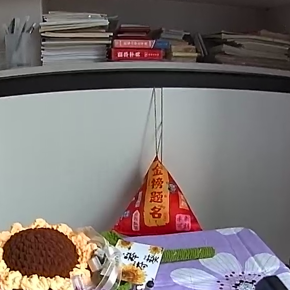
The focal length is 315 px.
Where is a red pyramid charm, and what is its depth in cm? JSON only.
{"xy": [158, 208], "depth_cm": 74.4}
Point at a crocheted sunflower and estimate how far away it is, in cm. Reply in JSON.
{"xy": [37, 256], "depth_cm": 49.6}
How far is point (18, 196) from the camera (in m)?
0.834
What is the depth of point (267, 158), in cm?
89.8
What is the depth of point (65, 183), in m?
0.838
